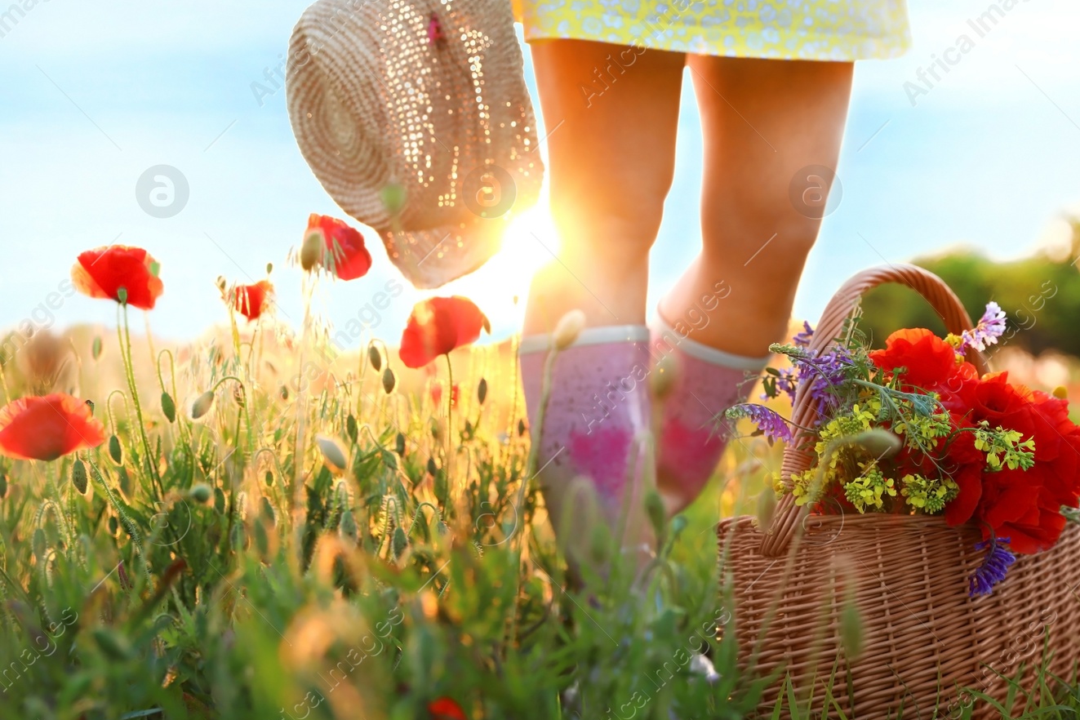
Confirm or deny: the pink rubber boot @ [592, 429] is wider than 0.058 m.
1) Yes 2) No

1

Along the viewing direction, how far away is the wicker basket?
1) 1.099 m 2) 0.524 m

1

